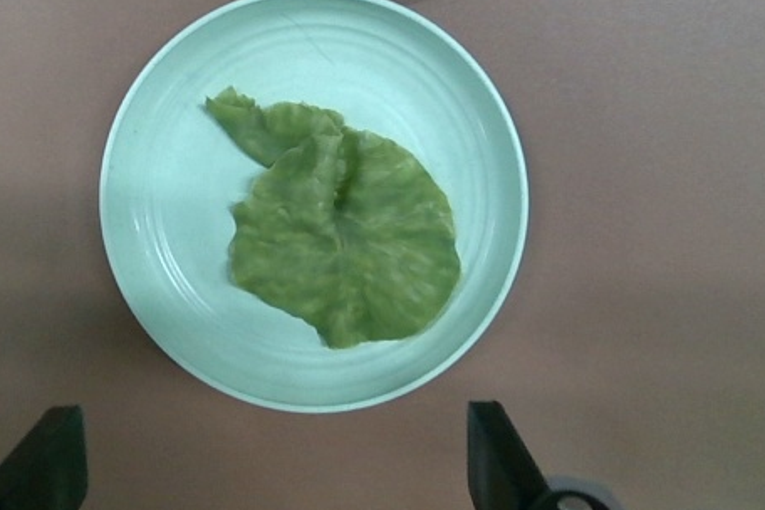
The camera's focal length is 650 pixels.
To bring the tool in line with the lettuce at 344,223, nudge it right.
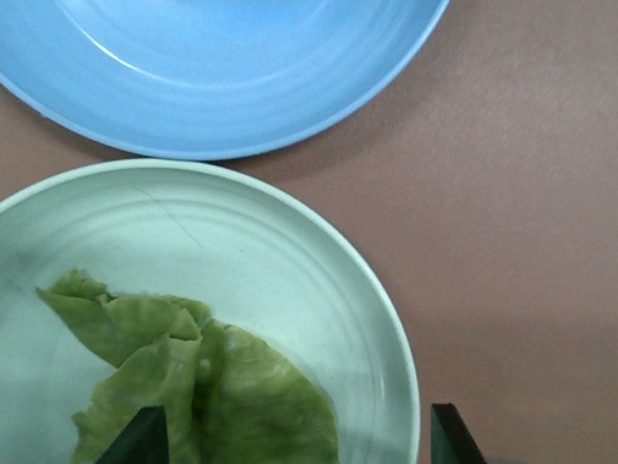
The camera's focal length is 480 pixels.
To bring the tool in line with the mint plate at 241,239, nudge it left.
